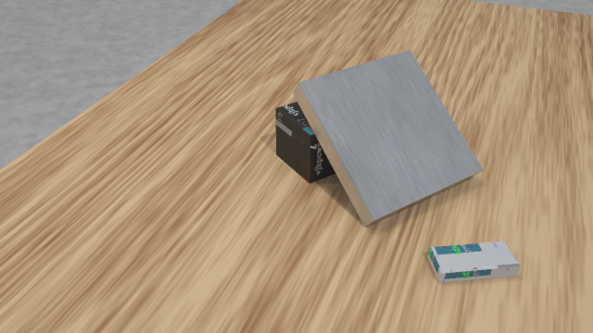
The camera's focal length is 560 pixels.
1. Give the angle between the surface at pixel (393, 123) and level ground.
35 degrees.
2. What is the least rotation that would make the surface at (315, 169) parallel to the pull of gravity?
0 degrees.
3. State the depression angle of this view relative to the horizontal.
35 degrees.
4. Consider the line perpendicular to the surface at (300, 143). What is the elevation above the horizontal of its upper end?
0 degrees.
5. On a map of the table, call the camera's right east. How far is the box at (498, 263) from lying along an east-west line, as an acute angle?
7 degrees.
